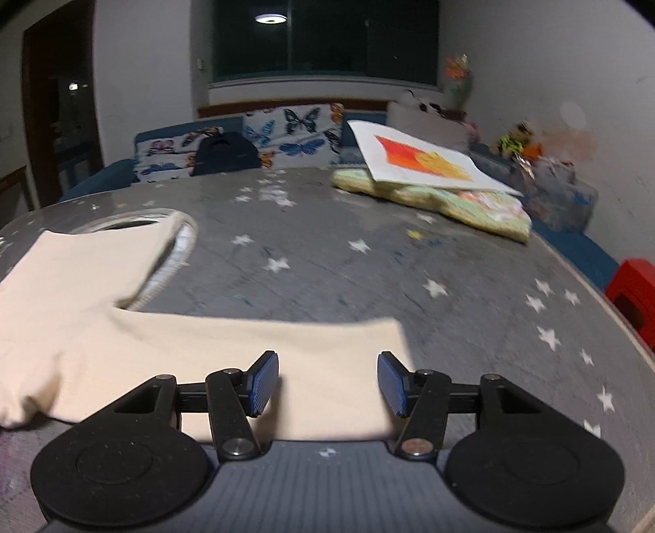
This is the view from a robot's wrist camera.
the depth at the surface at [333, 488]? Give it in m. Approx. 0.043 m.
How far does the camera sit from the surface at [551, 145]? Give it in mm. Approx. 1245 mm.
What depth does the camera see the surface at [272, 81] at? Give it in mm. Approx. 2045 mm.
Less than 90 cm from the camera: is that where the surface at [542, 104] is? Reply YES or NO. NO.
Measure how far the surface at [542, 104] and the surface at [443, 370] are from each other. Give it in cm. Approx. 192.8 cm.
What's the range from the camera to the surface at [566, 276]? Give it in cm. Approx. 27.6 cm.
